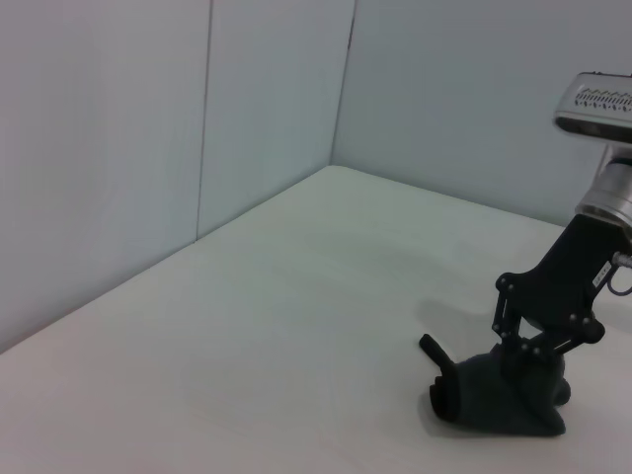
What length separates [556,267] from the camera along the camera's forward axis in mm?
464

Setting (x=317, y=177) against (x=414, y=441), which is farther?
(x=317, y=177)

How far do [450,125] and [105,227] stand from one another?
556mm

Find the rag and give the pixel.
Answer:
(494,396)

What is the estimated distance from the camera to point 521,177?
0.885 metres

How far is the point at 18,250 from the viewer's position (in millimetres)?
460

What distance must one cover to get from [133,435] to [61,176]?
0.207 metres

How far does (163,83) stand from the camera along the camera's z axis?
547 mm

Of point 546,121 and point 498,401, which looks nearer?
point 498,401

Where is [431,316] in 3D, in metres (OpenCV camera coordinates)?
(0.123, 0.078, 0.608)

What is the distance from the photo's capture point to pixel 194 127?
61.1cm

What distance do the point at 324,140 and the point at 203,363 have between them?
53.3 centimetres

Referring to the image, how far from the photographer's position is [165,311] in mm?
549

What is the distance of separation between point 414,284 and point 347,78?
41.2cm

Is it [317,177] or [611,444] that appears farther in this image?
[317,177]

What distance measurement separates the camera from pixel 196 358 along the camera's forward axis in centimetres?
49.6

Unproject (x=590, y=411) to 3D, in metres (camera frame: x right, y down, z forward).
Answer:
(0.235, 0.144, 0.510)

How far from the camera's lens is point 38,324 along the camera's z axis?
0.503 meters
